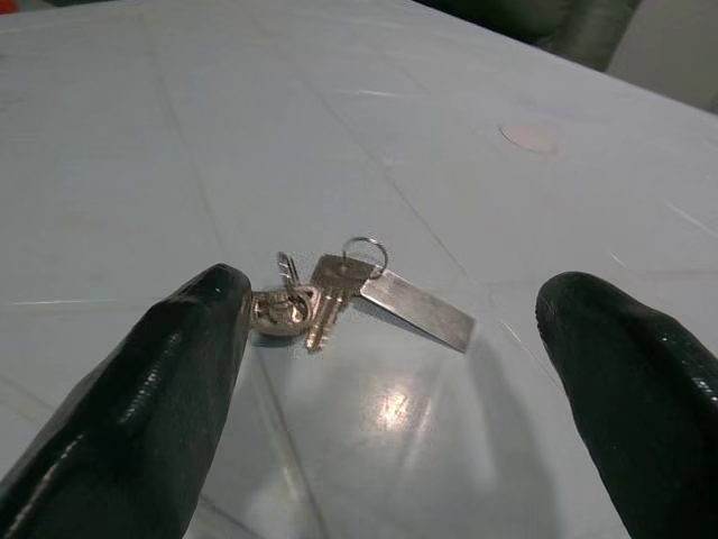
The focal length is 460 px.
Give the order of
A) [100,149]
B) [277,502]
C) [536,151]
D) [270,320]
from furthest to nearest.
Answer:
[536,151]
[100,149]
[270,320]
[277,502]

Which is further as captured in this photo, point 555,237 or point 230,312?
point 555,237

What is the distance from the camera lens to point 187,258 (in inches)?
7.61

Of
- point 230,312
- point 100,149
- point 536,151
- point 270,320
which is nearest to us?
point 230,312

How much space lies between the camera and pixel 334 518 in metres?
0.129

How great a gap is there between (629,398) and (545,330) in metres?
0.029

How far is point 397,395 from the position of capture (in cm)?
16.4

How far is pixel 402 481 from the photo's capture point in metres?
0.141

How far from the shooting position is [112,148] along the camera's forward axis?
0.243m

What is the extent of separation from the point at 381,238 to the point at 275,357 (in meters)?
0.091

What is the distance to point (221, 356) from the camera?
8.3cm

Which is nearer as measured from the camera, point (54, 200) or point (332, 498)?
point (332, 498)

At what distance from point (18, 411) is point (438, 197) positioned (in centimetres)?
22.3

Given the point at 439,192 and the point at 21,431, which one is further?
the point at 439,192

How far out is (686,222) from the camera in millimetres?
324

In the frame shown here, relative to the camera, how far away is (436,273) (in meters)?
0.219

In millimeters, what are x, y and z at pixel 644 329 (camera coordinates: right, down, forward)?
(46, 10, 71)

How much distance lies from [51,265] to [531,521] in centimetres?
19.4

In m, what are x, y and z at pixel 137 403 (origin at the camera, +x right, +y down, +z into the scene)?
(-0.029, 0.018, 0.059)

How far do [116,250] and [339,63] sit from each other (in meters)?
0.310

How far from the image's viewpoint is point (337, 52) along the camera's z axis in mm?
449

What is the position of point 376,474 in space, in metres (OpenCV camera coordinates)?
(0.006, 0.065, 0.141)

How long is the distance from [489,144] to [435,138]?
4.8 centimetres
